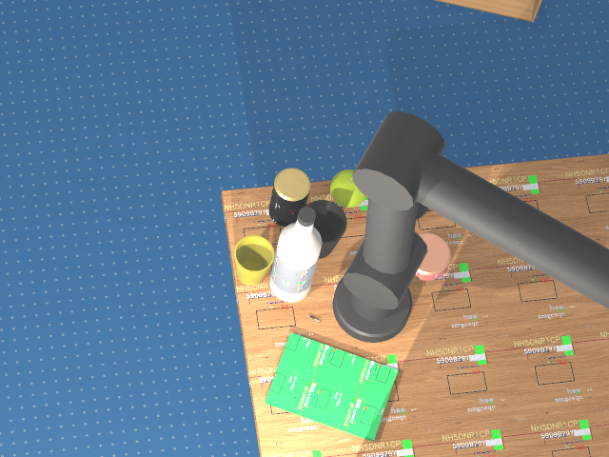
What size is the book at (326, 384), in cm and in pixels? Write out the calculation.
Actual size ≈ 20.4 cm
Opposite edges: (277, 367), (384, 405)
Size in the image = √((384 - 277)² + (405 - 367)²) = 114 px
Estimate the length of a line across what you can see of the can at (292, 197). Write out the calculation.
Actual size ≈ 6.3 cm
Opposite edges: (272, 193), (307, 201)
Size in the image = √((307 - 272)² + (201 - 193)²) = 36 px
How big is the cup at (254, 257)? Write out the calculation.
Actual size ≈ 9.2 cm
Opposite edges: (254, 235), (254, 285)
Size in the image = 285 - 235 = 50 px
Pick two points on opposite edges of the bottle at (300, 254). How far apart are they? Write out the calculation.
Actual size ≈ 7.3 cm
Opposite edges: (277, 249), (317, 259)
Size in the image = √((317 - 277)² + (259 - 249)²) = 41 px
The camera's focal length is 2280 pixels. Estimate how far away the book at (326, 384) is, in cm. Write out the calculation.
Depth = focal length · actual size / size in the image = 2280 · 20.4 / 114 = 408.0 cm
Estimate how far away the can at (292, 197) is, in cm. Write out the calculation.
Depth = focal length · actual size / size in the image = 2280 · 6.3 / 36 = 399.0 cm
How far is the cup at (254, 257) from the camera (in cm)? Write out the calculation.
Depth = focal length · actual size / size in the image = 2280 · 9.2 / 50 = 419.5 cm
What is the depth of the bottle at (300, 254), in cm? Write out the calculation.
Depth = focal length · actual size / size in the image = 2280 · 7.3 / 41 = 406.0 cm
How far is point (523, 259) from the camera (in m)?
3.614
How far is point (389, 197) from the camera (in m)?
3.619
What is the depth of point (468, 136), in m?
5.180
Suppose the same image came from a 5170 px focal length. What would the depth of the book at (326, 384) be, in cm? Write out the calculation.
Depth = focal length · actual size / size in the image = 5170 · 20.4 / 114 = 925.2 cm
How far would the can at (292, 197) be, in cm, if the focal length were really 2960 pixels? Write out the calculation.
Depth = focal length · actual size / size in the image = 2960 · 6.3 / 36 = 518.0 cm
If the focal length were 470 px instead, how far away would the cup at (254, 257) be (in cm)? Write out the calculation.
Depth = focal length · actual size / size in the image = 470 · 9.2 / 50 = 86.5 cm
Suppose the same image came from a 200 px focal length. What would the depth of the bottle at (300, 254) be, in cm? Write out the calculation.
Depth = focal length · actual size / size in the image = 200 · 7.3 / 41 = 35.6 cm
